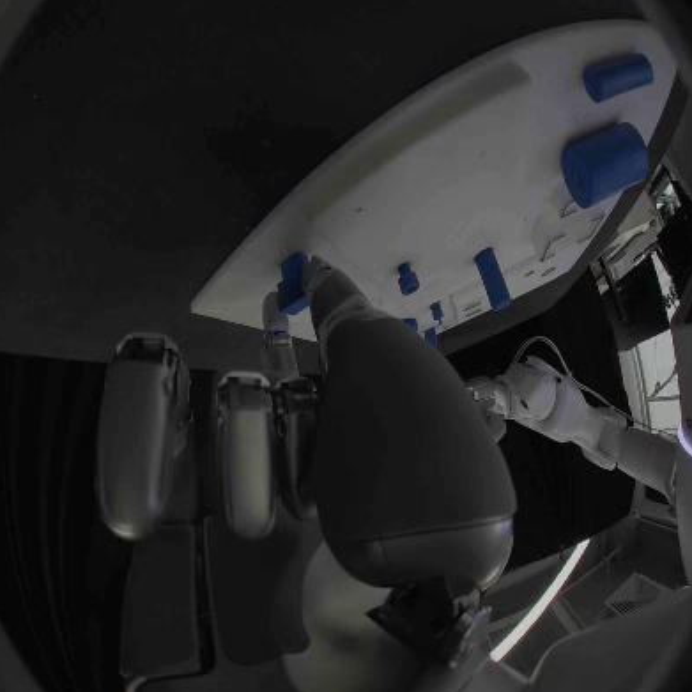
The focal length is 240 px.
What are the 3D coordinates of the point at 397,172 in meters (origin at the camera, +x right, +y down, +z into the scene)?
(0.022, -0.057, 0.088)

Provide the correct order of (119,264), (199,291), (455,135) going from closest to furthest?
(455,135)
(119,264)
(199,291)

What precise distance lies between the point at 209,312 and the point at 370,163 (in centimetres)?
14.4

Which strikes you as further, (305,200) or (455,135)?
(305,200)

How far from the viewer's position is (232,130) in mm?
71

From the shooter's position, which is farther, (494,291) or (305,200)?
(494,291)

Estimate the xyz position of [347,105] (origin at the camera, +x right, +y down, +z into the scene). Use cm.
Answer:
(0.2, -7.7, 7.7)

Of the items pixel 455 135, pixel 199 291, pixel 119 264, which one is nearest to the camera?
pixel 455 135

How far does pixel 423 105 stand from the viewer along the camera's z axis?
7.5 centimetres

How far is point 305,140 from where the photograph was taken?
0.281ft

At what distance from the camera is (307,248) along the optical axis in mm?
137

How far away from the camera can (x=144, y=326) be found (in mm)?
153

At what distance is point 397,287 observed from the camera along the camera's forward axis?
182 mm

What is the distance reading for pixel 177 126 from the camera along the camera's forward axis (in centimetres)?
6.0

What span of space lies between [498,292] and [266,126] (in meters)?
0.170

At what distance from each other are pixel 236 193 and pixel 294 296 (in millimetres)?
53

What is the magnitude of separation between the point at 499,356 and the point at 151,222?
1441 millimetres

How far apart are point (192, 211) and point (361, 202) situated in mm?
82

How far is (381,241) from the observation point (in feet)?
0.417

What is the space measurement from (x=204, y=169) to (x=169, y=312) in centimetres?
11.4

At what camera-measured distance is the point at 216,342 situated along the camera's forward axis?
222mm

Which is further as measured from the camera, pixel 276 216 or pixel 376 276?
pixel 376 276

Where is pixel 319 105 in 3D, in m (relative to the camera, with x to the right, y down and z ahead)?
(-0.009, -0.076, 0.074)
